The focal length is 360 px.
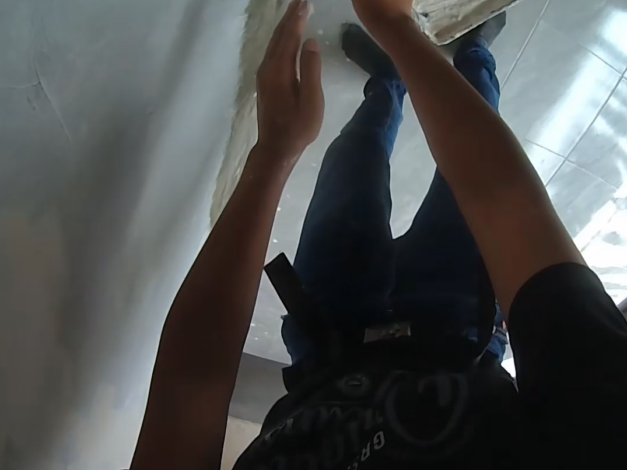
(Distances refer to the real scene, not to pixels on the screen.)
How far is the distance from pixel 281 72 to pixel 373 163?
406mm

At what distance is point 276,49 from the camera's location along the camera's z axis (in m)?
0.30

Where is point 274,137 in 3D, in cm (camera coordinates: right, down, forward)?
(-3.8, -9.1, 32.9)

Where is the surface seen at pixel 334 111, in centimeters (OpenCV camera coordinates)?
(6.2, -38.4, 107.3)

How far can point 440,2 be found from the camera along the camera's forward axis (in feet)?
1.47

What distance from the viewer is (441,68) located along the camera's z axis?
314mm

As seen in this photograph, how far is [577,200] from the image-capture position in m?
1.16

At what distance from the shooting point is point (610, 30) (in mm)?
697

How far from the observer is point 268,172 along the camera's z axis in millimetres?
331

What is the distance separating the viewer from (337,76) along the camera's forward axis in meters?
1.01

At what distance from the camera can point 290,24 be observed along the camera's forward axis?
0.29 m

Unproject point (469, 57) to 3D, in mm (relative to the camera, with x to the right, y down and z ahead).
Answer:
(391, -446, 762)

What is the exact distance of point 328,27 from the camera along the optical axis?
2.982 feet

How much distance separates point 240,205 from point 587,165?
1.34 m
